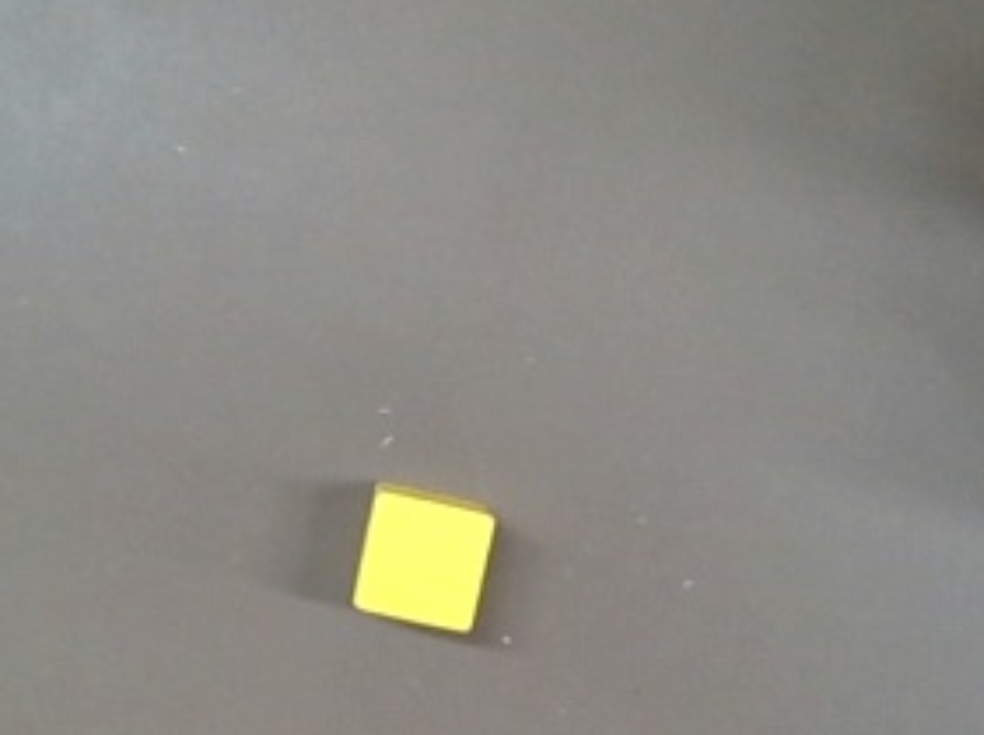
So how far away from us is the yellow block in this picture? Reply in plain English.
Close to 57 cm.
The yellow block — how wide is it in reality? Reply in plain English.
My estimate is 5 cm.
